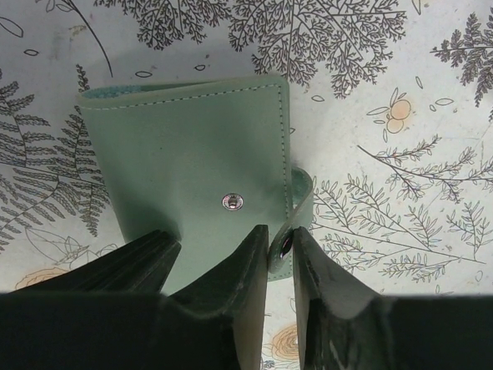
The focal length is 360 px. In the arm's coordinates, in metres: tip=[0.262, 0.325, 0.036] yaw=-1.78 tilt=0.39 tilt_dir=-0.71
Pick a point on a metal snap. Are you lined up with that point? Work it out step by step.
Metal snap: pixel (233, 201)
Where the gripper would land: (273, 213)
Gap right in the image ≈ -0.017 m
Gap up in the image ≈ 0.010 m
Image right, in the arm's axes = (cos(yaw), sin(yaw)) = (cos(-1.78), sin(-1.78)) = (-0.208, -0.978)
Image up, in the arm's axes = (-sin(yaw), cos(yaw)) = (0.978, -0.208)
Move = gap right * image right + gap up * image up = -0.017 * (-0.208, -0.978) + 0.010 * (0.978, -0.208) = (0.013, 0.015) m
Target = tip + move = (0.262, 0.325) + (0.013, 0.015) = (0.275, 0.340) m
Distance to move = sqrt(0.013^2 + 0.015^2) = 0.01985 m
Lined up (within 0.02 m)? 0.01985 < 0.02, so yes
